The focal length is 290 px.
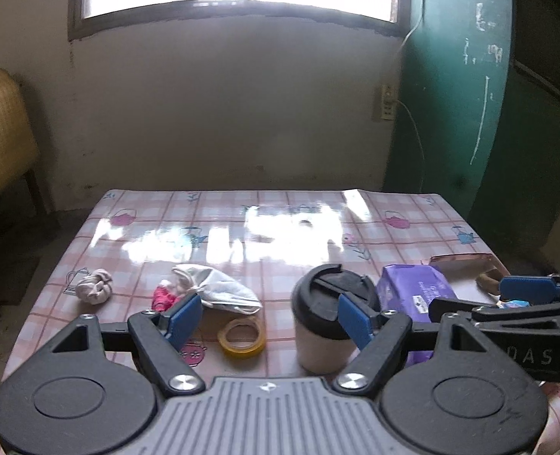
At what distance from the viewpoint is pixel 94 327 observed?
0.245 feet

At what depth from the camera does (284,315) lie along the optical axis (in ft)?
1.223

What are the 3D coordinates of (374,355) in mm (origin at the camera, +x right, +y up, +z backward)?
(26, -35, -70)

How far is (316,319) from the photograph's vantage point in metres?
0.230

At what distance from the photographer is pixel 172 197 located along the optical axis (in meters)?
0.604

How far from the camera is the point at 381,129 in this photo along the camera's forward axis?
3.961ft

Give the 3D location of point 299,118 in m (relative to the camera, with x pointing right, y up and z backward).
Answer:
(0.082, 0.455, -1.124)

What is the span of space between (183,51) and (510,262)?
1.677 meters

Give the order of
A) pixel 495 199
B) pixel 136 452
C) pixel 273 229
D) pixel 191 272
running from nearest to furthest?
pixel 136 452, pixel 191 272, pixel 273 229, pixel 495 199

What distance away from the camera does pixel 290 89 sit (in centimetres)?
104.8

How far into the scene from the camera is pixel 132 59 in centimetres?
84.6

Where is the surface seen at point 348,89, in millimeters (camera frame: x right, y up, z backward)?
(291, 581, -1081)

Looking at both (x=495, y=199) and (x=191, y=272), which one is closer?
(x=191, y=272)

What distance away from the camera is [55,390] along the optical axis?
4.2 centimetres

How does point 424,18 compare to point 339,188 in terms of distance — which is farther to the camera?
point 339,188

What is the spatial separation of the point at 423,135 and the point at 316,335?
104.8 cm

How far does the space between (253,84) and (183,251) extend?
819 mm

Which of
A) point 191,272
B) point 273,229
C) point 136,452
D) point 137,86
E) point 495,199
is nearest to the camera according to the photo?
point 136,452

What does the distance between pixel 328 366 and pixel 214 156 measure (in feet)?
3.385

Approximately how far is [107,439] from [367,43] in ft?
4.283

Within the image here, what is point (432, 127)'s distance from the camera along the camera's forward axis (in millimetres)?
930

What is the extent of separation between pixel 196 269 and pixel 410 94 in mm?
1135

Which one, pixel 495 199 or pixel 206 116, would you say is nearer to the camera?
pixel 495 199
